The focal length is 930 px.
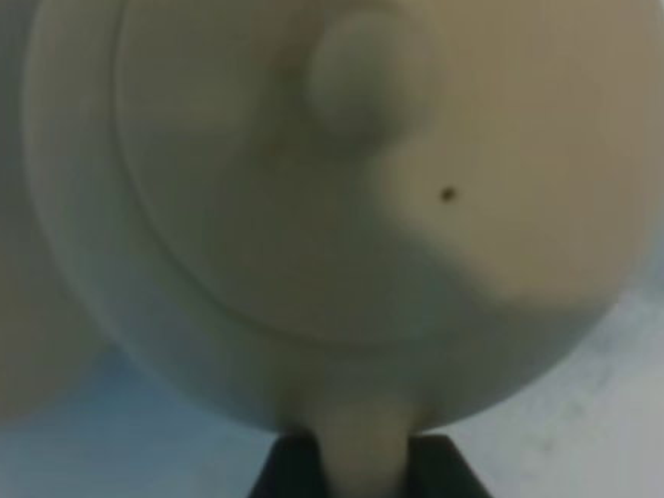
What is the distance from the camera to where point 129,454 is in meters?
0.211

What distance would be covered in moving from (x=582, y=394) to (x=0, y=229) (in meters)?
0.120

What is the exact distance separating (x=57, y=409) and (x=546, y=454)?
0.353 feet

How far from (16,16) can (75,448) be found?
0.098 meters

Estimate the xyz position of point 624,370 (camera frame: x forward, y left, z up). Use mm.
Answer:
(186, -58, -24)

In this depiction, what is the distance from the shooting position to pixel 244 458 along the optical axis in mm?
206

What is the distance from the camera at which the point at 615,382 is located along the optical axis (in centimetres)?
18.7

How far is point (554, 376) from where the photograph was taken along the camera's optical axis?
0.189 m

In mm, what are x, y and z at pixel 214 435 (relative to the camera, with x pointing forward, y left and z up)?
(206, 26, -41)

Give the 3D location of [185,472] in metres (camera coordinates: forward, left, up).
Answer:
(0.210, 0.033, -0.050)

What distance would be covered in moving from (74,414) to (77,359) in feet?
0.065

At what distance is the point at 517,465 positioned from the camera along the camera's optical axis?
0.641 feet

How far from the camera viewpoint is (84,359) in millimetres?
198

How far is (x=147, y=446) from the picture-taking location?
0.210m

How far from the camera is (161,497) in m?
0.212

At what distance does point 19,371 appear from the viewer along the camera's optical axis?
195mm
